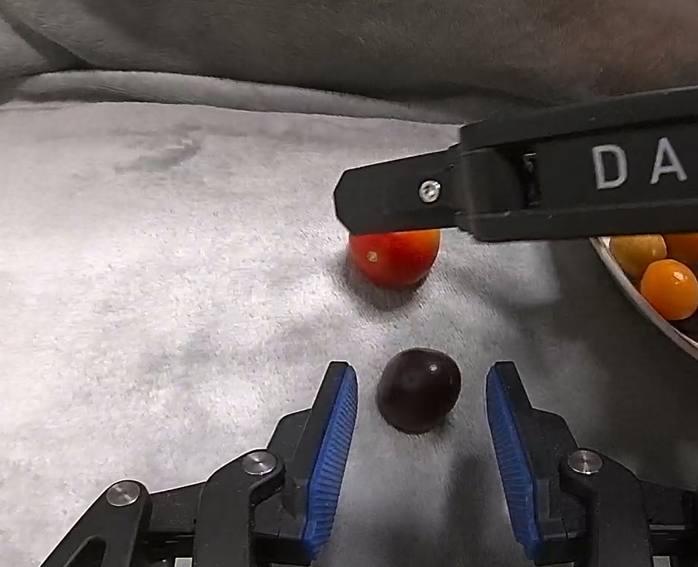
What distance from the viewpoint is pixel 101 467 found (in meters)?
0.109

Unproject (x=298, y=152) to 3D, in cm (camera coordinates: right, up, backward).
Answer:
(-2.3, 5.6, -19.5)

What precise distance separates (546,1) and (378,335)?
169 mm

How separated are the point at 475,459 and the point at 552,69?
0.196 meters

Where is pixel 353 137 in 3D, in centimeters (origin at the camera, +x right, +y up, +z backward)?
(0.1, 6.8, -20.9)

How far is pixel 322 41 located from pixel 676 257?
0.197m

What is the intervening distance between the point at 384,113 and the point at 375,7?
60 mm

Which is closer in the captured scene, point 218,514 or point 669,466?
point 218,514

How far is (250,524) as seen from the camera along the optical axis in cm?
6.9

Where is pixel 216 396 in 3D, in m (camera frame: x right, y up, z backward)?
(-0.039, -0.033, -0.129)

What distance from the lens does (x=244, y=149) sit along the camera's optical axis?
0.190 metres

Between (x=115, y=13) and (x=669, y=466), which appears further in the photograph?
(x=115, y=13)

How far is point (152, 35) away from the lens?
18.4 cm

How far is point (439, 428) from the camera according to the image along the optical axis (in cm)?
13.5

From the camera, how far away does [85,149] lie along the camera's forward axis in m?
0.173

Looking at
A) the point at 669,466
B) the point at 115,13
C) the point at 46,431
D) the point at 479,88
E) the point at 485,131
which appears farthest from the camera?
the point at 479,88

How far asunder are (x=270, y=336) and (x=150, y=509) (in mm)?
75

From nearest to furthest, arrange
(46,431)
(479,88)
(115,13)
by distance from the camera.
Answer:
(46,431), (115,13), (479,88)

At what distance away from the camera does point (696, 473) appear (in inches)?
5.20

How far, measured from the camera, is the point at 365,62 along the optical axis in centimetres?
20.5

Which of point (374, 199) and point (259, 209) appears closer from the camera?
point (374, 199)

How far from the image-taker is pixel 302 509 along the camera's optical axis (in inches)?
3.02

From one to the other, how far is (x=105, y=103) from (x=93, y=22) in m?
0.041
